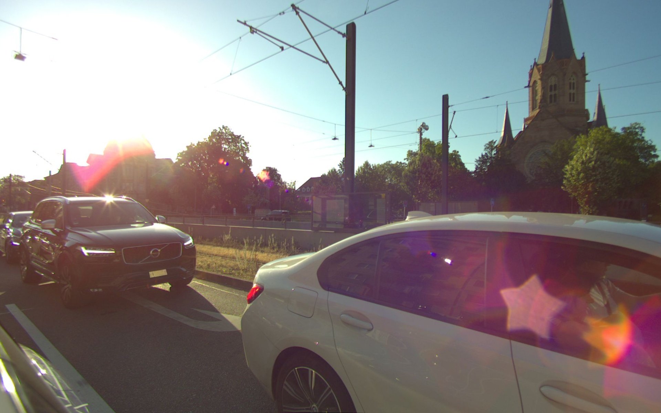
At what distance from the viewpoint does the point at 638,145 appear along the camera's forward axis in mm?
48535

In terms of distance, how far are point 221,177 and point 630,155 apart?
220ft

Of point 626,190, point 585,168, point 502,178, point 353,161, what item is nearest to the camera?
point 353,161

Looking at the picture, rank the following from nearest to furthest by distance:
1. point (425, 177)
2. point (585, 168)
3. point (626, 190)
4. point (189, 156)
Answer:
point (585, 168) < point (425, 177) < point (626, 190) < point (189, 156)

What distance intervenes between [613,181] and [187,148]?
75.0 metres

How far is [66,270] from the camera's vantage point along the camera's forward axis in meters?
5.30

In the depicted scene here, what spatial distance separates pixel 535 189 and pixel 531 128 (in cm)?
2621

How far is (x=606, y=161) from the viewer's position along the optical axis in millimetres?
25848

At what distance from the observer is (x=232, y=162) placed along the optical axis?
230ft

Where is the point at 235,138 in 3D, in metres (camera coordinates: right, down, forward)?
(-19.93, -14.36, 76.20)

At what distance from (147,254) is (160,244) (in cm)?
24

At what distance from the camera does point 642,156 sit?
47.5 meters

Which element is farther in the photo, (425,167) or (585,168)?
(425,167)

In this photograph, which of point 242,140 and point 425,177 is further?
point 242,140

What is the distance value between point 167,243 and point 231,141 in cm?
7746

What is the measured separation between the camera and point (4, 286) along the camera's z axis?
686 centimetres

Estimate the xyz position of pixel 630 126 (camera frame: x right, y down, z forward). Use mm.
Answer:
(43861, -10968, 49390)

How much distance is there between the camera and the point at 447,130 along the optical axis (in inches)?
672

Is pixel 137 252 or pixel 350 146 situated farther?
pixel 350 146

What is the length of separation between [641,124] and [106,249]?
216 feet

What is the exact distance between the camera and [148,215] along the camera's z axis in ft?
23.0

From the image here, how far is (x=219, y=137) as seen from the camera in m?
72.8

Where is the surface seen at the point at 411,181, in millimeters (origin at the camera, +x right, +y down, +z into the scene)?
(8973, -2393, 35550)
